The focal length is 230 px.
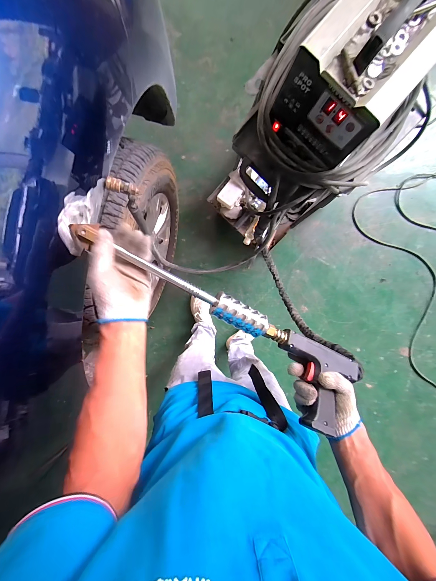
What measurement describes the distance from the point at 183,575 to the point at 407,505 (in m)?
0.359

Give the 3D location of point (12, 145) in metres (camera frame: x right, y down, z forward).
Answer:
(-0.353, -0.249, 0.402)

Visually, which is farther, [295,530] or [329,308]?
[329,308]

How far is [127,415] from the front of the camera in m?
0.328

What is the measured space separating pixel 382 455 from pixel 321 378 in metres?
1.657

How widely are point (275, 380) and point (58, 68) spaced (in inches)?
35.28

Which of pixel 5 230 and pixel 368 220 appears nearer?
pixel 5 230

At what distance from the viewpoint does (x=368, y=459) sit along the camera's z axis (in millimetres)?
387

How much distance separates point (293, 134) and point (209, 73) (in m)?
0.943

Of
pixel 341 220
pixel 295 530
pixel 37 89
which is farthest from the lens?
pixel 341 220

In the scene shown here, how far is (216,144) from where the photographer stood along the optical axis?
127.6 cm

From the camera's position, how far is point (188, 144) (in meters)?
1.244

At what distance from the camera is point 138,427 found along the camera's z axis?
1.104ft

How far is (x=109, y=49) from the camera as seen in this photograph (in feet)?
1.707

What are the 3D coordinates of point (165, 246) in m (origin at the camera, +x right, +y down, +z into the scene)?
(-0.259, -0.218, 1.150)

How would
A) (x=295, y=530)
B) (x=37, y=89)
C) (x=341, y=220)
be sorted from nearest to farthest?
(x=295, y=530) → (x=37, y=89) → (x=341, y=220)

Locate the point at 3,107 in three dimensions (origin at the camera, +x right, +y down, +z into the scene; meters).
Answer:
(-0.363, -0.311, 0.398)

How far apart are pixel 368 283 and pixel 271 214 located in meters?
0.935

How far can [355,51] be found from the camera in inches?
16.71

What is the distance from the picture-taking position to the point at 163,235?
1.126m

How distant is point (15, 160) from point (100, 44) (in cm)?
34.3

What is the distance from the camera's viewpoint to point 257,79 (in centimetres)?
59.0

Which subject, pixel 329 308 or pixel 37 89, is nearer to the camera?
pixel 37 89
